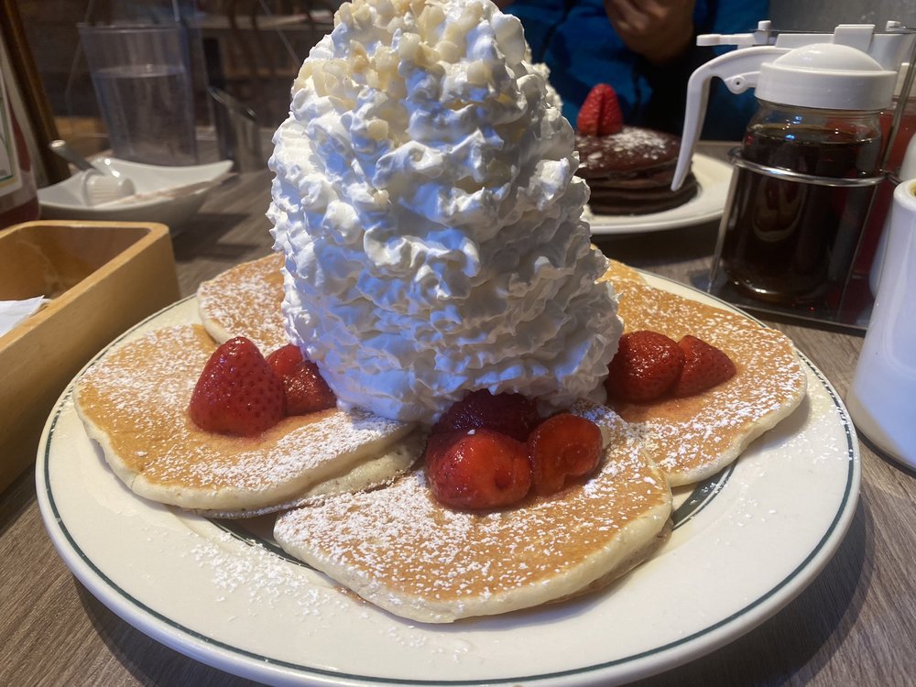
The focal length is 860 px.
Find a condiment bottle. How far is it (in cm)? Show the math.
Position in the image: (801, 159)
Endpoints: (774, 299), (823, 36)
Apparent size = sqrt((823 - 774)^2 + (299 - 36)^2) = 268 px
Actual size: about 13.8 cm
Depth = focal length * actual size / apparent size = 860 * 13.8 / 268 = 44.3 cm
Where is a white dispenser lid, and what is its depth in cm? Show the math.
Position in the image: (826, 80)
Endpoints: (760, 76), (894, 81)
Apparent size = sqrt((894 - 760)^2 + (81 - 76)^2) = 134 px
Actual size: about 6.3 cm
Depth = focal length * actual size / apparent size = 860 * 6.3 / 134 = 40.4 cm
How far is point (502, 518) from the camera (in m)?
0.314
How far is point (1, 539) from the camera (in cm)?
33.4
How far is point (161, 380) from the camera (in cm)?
37.4
